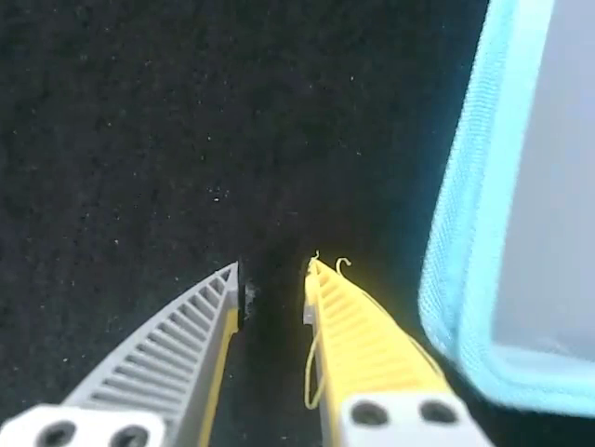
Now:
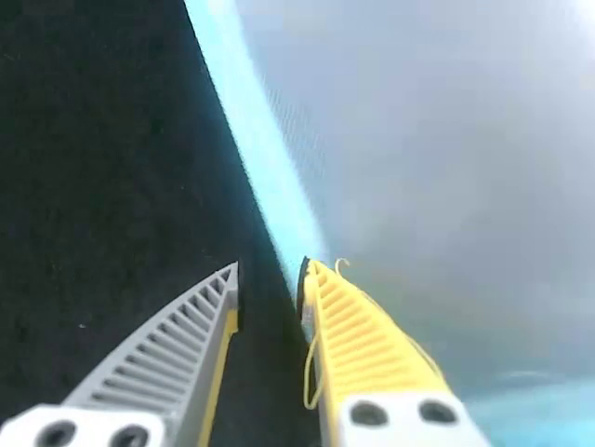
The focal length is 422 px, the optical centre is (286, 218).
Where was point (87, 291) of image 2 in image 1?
[221, 163]
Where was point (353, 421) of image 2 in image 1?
on the gripper
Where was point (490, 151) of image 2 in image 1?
out of view
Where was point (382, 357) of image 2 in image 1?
on the gripper
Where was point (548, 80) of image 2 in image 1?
out of view
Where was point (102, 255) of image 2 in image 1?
[242, 128]
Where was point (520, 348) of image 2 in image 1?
out of view
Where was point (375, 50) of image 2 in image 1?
out of view
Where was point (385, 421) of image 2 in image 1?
on the gripper
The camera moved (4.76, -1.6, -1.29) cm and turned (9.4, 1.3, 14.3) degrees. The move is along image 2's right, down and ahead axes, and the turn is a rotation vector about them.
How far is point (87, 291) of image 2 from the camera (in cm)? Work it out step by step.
Same point in image 1: (221, 163)
Lens distortion: small
Corrected for the turn = (221, 163) rotated by (-9.4, -1.3, -14.3) degrees = (209, 251)
Parallax in x = 209 - 87 = 122 px
Pixels from centre = 209 - 286 = -77 px
Depth = (focal length * move right - pixels from centre * move ahead) / parallax = (422 * 4.76 - (-77) * (-1.29)) / 122 = (2008.72 - 99.33) / 122 = 1909.39 / 122 = 15.7 cm
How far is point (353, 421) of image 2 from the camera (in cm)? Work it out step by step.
Same point in image 1: it moves with the camera, so can't triangulate
Estimated depth: about 7.3 cm
